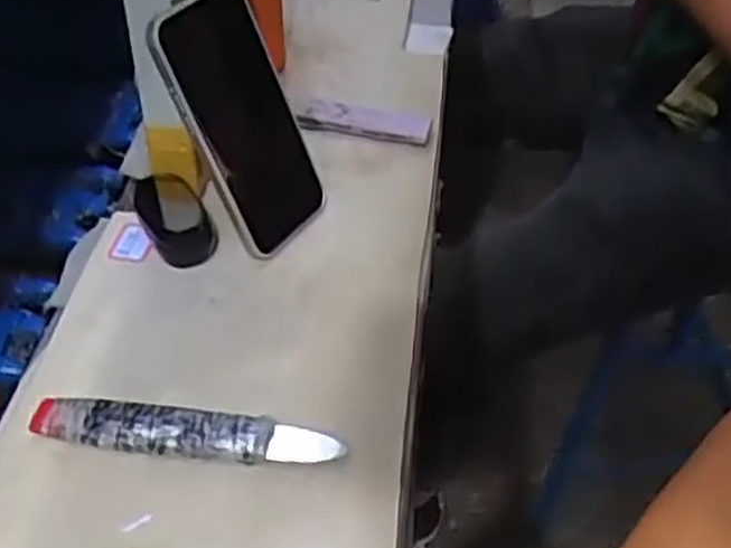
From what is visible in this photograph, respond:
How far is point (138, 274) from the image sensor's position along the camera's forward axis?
573 mm

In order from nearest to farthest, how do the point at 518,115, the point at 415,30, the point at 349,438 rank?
the point at 349,438, the point at 415,30, the point at 518,115

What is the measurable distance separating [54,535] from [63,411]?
6.9 centimetres

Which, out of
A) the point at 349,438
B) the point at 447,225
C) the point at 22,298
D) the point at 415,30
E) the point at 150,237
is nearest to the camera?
the point at 349,438

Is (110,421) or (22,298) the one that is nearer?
(110,421)

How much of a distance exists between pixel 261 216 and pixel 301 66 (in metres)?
0.25

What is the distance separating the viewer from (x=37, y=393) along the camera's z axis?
50.3 cm

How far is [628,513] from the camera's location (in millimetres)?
1243

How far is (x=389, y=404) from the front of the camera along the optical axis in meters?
0.49

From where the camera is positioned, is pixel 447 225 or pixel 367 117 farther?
pixel 447 225

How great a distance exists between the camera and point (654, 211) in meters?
0.84

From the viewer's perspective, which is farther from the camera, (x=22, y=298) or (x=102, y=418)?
(x=22, y=298)

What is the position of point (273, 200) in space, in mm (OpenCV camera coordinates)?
(-61, -49, 597)

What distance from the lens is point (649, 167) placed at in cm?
85.7

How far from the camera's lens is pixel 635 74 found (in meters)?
0.93

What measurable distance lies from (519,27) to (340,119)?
498mm

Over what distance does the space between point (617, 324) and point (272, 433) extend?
530 millimetres

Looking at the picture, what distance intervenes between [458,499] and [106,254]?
2.538 ft

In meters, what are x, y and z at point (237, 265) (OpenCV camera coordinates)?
(-0.083, -0.005, 0.582)

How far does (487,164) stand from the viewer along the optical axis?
147.6cm

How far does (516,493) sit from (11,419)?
2.856 feet

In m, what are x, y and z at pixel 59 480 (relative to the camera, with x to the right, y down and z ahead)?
(-0.159, 0.108, 0.467)

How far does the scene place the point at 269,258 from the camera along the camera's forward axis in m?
0.58
